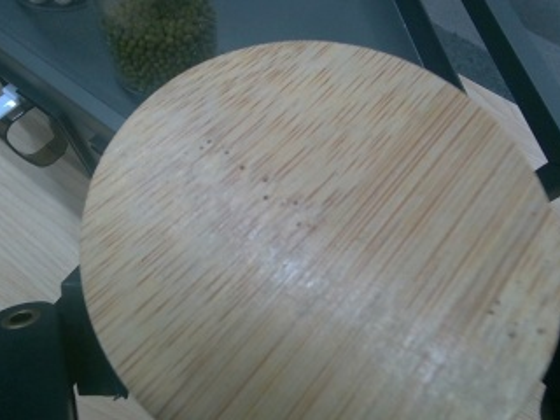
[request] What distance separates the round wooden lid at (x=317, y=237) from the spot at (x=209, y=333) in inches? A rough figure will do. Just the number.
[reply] 1
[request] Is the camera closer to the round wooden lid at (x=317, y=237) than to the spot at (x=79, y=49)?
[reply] Yes.
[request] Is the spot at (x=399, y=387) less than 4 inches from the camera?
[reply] Yes.
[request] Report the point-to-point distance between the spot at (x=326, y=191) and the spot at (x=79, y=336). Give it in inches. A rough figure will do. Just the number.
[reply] 2
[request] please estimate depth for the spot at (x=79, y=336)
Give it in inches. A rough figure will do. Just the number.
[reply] 3
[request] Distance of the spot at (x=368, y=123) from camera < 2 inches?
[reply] No.
